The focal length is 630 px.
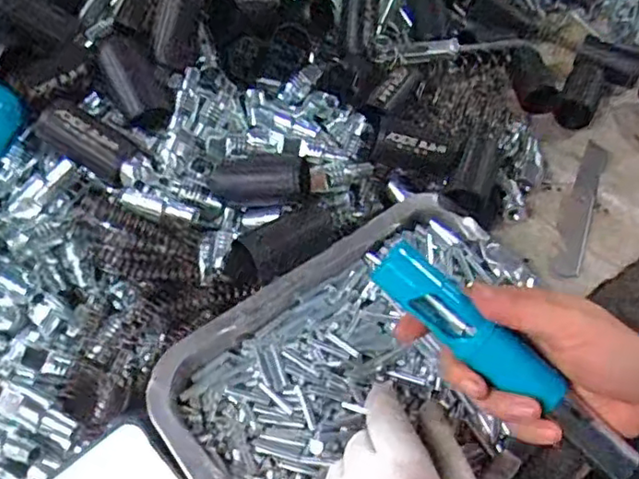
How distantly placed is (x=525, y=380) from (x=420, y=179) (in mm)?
210

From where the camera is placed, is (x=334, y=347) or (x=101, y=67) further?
(x=101, y=67)

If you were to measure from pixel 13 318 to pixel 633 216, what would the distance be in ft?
1.516

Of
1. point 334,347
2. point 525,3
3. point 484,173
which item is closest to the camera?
point 334,347

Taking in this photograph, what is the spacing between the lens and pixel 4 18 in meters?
0.465

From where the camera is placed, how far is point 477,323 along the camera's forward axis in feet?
1.103

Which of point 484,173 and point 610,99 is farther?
point 610,99

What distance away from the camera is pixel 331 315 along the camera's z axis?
41.0cm

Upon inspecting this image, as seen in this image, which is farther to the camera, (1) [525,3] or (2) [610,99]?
(1) [525,3]

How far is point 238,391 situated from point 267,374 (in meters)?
0.021

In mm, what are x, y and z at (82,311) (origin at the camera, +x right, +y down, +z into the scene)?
(-158, 48, 421)

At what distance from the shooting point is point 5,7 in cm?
46.5

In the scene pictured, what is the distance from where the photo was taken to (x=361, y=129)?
493mm

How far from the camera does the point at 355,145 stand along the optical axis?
0.491m

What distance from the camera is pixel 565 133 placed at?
0.551m

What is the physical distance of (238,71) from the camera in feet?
1.710

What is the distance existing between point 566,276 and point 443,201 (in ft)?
0.359

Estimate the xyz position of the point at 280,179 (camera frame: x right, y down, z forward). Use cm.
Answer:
(-2.6, -4.1, 42.9)

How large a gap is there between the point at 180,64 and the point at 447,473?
1.157ft

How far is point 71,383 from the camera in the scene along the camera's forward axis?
0.399 metres

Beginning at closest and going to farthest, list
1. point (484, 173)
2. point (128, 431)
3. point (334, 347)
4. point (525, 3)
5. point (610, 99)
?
1. point (128, 431)
2. point (334, 347)
3. point (484, 173)
4. point (610, 99)
5. point (525, 3)

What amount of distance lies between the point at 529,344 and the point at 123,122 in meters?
0.325

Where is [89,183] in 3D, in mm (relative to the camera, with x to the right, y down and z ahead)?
(-159, -39, 439)
